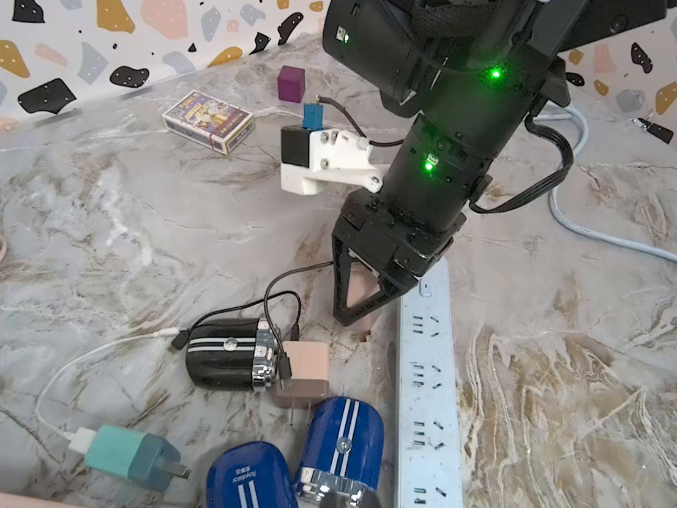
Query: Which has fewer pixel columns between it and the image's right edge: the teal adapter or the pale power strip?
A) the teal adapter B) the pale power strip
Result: B)
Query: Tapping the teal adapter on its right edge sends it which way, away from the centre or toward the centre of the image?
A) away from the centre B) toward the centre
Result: A)
